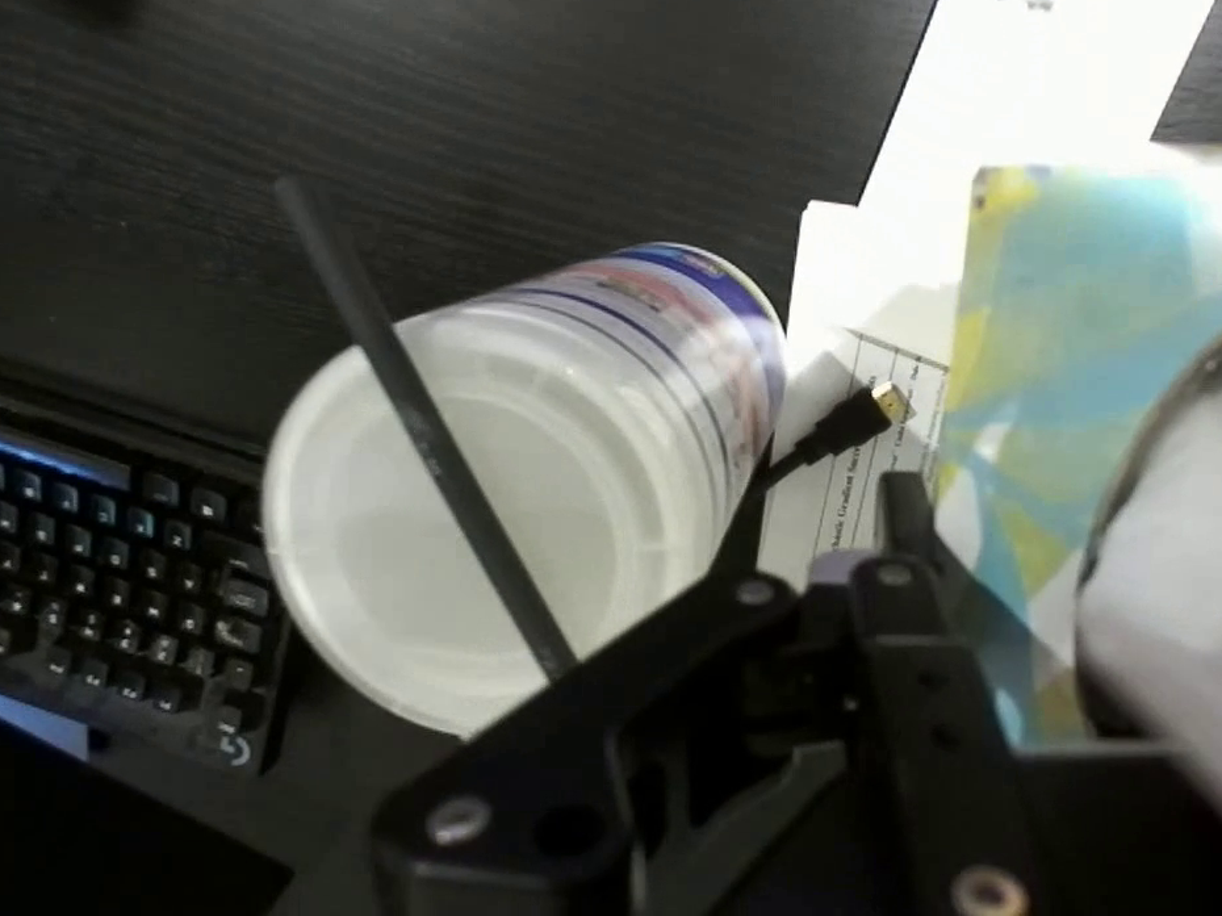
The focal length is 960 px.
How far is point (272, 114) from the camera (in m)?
0.423
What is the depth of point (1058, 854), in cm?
8.1
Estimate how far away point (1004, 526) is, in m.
0.136
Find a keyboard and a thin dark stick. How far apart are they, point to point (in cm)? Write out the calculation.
Keyboard: at (93, 595), depth ≈ 45.4 cm
Thin dark stick: at (333, 256), depth ≈ 20.4 cm
Gap in the image plane ≈ 24.8 cm
Depth gap = 45.4 − 20.4 = 25.0 cm
Total distance = √(gap in the image plane² + depth gap²) = √(24.8² + 25.0²) = 35.2 cm
